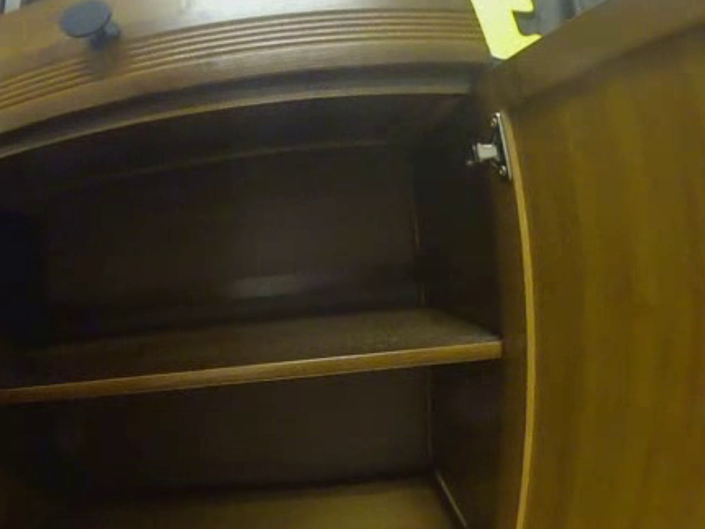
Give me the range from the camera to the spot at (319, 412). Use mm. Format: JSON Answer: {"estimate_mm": 738}
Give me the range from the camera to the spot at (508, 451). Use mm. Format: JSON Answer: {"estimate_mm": 379}
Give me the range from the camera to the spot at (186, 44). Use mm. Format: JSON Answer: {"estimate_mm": 349}
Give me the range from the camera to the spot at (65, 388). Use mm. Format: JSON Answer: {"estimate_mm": 362}
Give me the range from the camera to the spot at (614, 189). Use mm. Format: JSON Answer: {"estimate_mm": 246}
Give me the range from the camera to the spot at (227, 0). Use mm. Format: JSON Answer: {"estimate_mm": 353}
